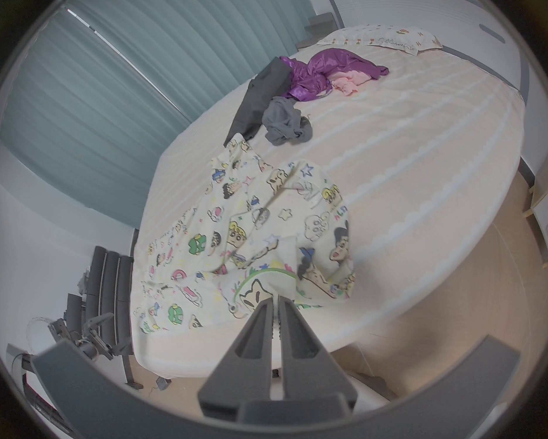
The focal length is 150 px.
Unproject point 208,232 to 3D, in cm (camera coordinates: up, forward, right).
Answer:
(-2.9, 32.8, -14.9)

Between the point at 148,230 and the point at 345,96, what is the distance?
857 mm

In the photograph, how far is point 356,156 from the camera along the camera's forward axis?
23.7 centimetres

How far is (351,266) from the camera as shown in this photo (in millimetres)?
172

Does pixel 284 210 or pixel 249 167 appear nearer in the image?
pixel 284 210

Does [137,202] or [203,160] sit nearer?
[203,160]

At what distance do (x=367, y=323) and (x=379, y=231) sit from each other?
11.9 centimetres

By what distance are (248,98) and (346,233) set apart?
0.450 meters

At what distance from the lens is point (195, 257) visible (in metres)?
0.309

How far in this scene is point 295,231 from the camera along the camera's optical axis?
0.233 m

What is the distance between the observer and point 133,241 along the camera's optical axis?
5.491ft

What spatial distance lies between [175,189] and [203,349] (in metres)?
0.560

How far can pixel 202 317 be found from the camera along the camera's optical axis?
0.224 meters

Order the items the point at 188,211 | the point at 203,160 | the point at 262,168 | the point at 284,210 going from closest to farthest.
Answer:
the point at 284,210 → the point at 262,168 → the point at 188,211 → the point at 203,160

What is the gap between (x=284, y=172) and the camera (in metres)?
0.254

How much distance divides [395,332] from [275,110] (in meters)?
0.483

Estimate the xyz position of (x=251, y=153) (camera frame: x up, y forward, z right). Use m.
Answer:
(0.155, 0.339, -0.052)

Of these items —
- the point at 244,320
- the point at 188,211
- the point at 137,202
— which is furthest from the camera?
the point at 137,202

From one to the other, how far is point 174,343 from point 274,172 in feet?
1.386

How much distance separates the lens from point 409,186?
0.176m

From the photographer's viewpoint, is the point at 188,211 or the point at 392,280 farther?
the point at 188,211

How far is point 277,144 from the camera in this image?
13.57 inches

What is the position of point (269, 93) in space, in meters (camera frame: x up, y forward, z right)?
(0.359, 0.358, -0.010)
